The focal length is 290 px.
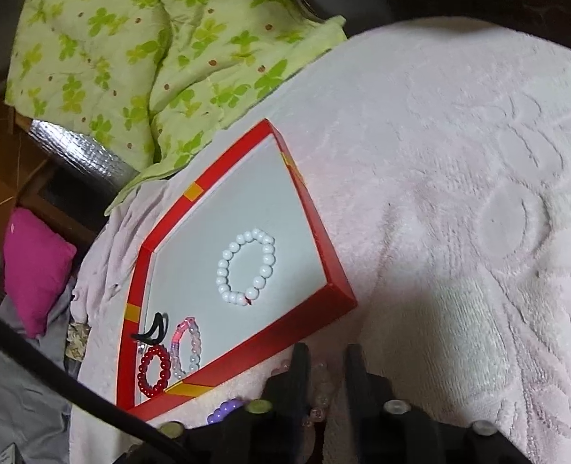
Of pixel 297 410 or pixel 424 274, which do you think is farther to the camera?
pixel 424 274

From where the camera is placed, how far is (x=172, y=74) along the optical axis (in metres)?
0.70

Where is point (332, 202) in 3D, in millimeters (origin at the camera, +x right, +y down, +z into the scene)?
(36, -23, 220)

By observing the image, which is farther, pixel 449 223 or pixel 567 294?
pixel 449 223

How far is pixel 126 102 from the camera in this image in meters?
0.72

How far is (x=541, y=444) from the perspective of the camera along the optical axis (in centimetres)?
5.4

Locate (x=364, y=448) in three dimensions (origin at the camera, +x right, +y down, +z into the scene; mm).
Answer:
(19, 54, 56)

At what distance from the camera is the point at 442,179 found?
165mm

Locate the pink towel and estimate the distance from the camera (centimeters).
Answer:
[530, 227], 11.0 centimeters

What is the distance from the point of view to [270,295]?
0.652ft

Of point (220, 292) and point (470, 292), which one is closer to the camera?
point (470, 292)

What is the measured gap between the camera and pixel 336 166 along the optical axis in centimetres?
24.3

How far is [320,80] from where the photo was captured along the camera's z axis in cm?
41.1

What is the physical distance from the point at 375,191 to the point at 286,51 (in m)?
0.58

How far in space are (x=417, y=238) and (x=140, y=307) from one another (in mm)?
338

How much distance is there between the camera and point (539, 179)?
0.12 meters

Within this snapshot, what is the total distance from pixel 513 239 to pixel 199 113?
2.482ft

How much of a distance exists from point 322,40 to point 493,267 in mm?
574

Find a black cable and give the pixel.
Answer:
(60, 382)
